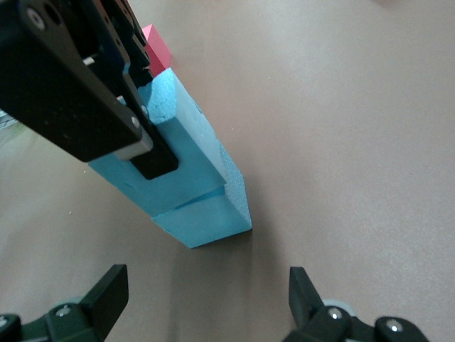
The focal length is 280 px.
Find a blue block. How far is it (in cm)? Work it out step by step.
Location: (204, 190)
Edges: (135, 202), (217, 142)
Apparent size = sqrt((217 - 135)^2 + (202 - 142)^2) = 102 px
Physical size: about 6.9 cm
Distance = focal length * physical size / apparent size = 280 * 6.9 / 102 = 18.9 cm
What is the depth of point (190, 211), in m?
0.20
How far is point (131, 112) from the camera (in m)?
0.12
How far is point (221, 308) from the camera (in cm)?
20.7
